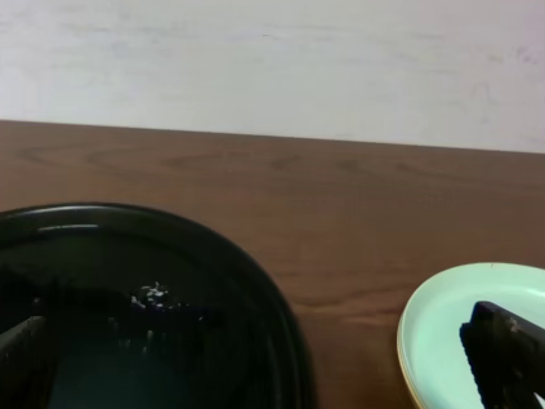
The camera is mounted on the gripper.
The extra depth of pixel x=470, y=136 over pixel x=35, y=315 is 33 cm.
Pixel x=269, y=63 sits 56 cm from the camera.
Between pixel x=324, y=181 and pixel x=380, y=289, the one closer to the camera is pixel x=380, y=289.
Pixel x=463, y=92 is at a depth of 59 cm.
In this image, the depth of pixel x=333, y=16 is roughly 53 cm.
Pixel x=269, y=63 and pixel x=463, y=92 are 27 cm apart.
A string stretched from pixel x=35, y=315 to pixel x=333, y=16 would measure 47 cm.
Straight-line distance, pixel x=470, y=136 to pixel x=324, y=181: 26 cm.
